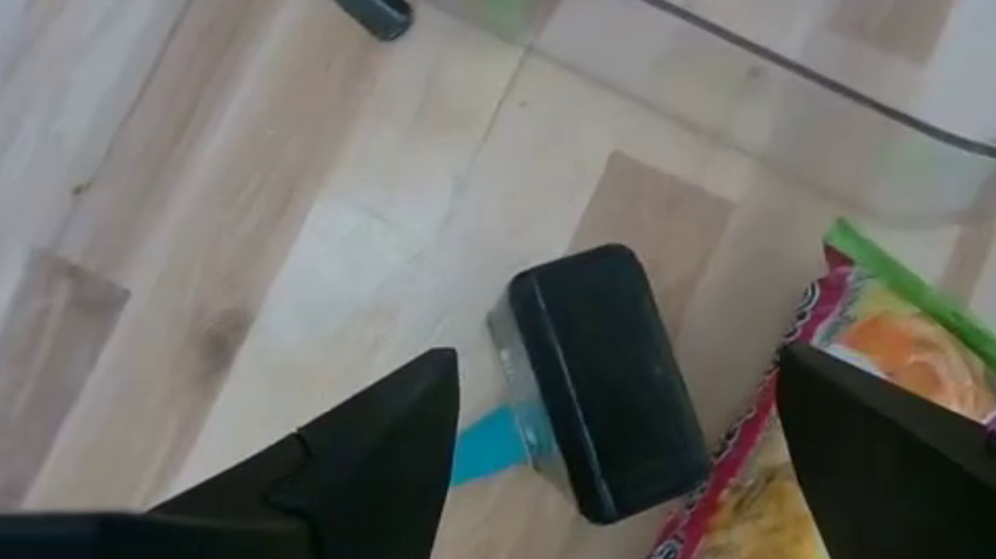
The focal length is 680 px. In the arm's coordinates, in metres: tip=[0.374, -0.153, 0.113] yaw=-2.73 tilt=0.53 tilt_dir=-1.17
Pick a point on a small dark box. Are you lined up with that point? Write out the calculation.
Small dark box: pixel (604, 379)
Going straight down, the gripper lands at: (613, 379)
Error right in the picture: about -0.002 m
Error up in the picture: about 0.000 m
Picture right, in the arm's axes = (cos(yaw), sin(yaw)) = (cos(-2.73), sin(-2.73)) = (-0.916, -0.400)
Picture up, in the arm's axes = (-sin(yaw), cos(yaw)) = (0.400, -0.916)
Move = error right * picture right + error up * picture up = -0.002 * (-0.916, -0.400) + 0.000 * (0.400, -0.916) = (0.002, 0.001) m
Target = tip + move = (0.374, -0.153) + (0.002, 0.001) = (0.376, -0.152) m
Length of the move = sqrt(0.002^2 + 0.001^2) = 0.002 m
Lined up (within 0.02 m)? 0.002 < 0.02, so yes
